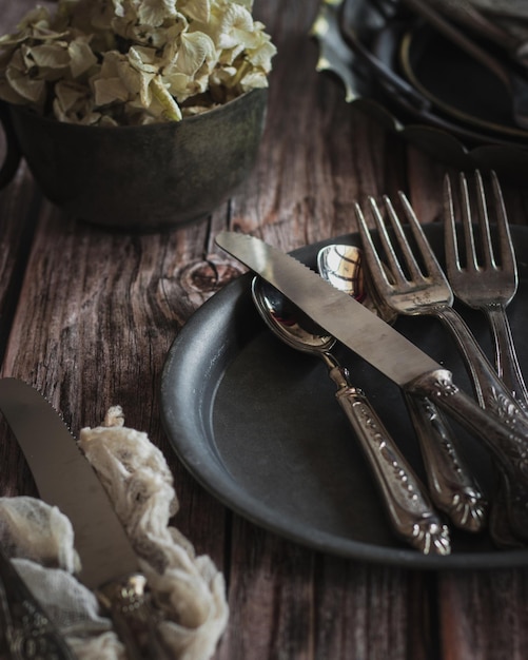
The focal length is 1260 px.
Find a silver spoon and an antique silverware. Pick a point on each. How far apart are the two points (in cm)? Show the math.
Silver spoon: pixel (364, 425), depth: about 46.8 cm
Antique silverware: pixel (423, 416), depth: about 46.3 cm
Difference across the image: about 2.2 cm
Depth difference = 46.8 - 46.3 = 0.5 cm
Straight-line distance = sqrt(difference across the image^2 + depth difference^2) = sqrt(2.2^2 + 0.5^2) = 2.3 cm
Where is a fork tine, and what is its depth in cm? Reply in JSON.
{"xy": [503, 228], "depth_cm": 54.5}
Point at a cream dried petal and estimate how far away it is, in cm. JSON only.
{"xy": [195, 53], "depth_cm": 55.2}
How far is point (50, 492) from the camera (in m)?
0.460
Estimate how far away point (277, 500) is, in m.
0.456
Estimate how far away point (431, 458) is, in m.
0.450
